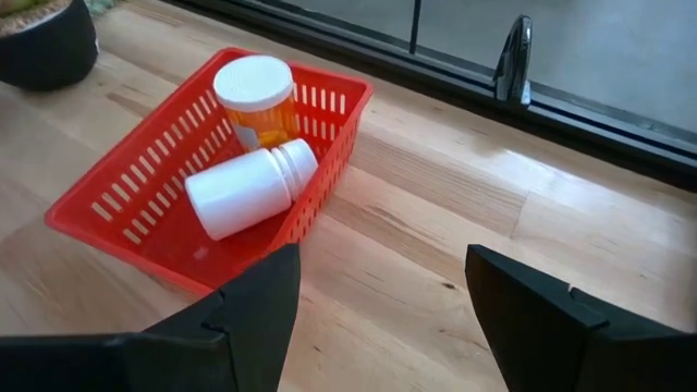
Work out the vector from the gripper's fingertips to the white bottle, giving x, y, z in centimetres along the camera axes x right, y up, z forward. -6.9, 2.3, 8.6
from the fingertips to the small potted plant, what's the x, y, z offset in centimetres? axes are x right, y up, z forward. -25.1, 13.3, 16.4
